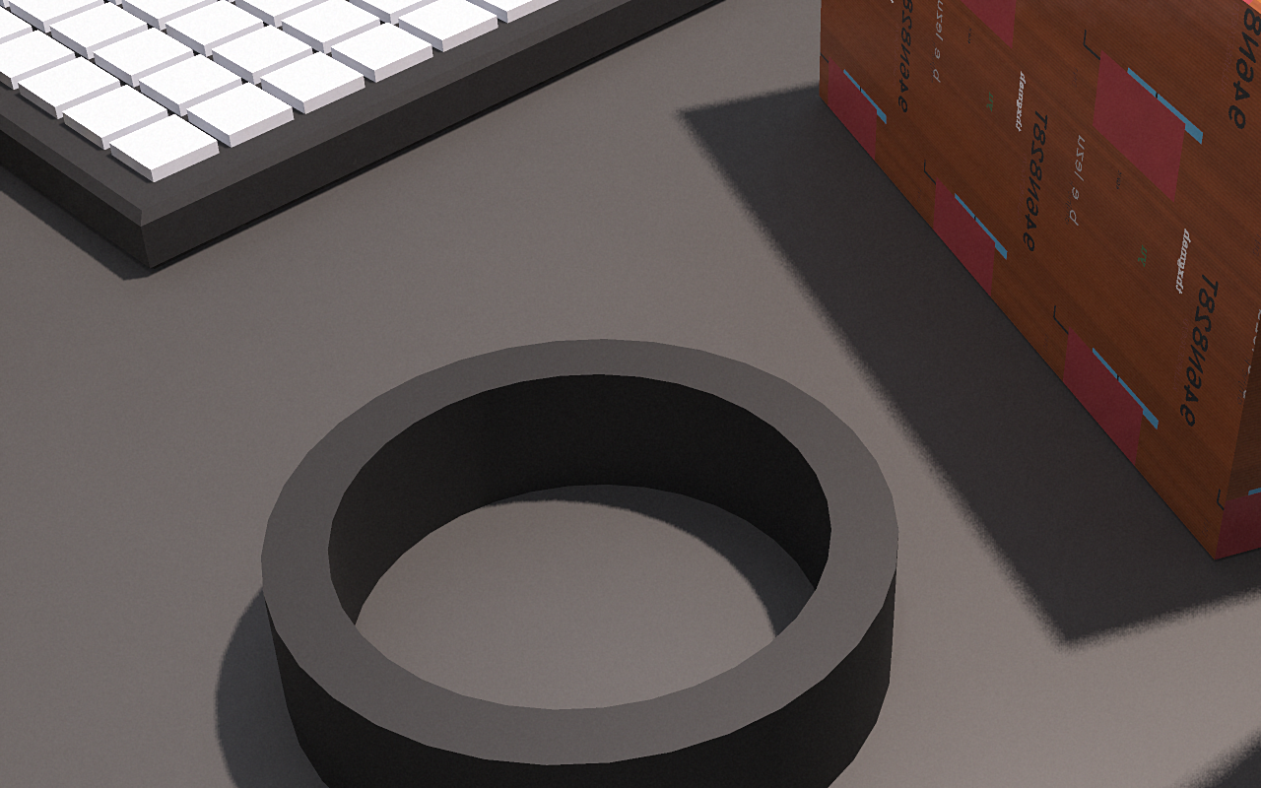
which one closer to camera, the spot at <278, 513> or the spot at <476, 756>?
[a] the spot at <278, 513>
[b] the spot at <476, 756>
[b] the spot at <476, 756>
Measured from the camera, is the spot at <814, 464> farther than the spot at <949, 125>?
[a] No
[b] Yes
[a] No
So how far away from us is the spot at <215, 435> in this picture?
[a] 0.190 m
[b] 0.100 m
[c] 0.361 m
[d] 0.052 m
[c] 0.361 m
Estimate the camera's range to the spot at <1104, 100>.
[a] 0.526 m
[b] 0.325 m
[c] 0.200 m
[b] 0.325 m
How far is it from the spot at <814, 464> over to the spot at <476, 756>?
[a] 0.043 m
[b] 0.014 m
[c] 0.024 m
[d] 0.077 m
[d] 0.077 m
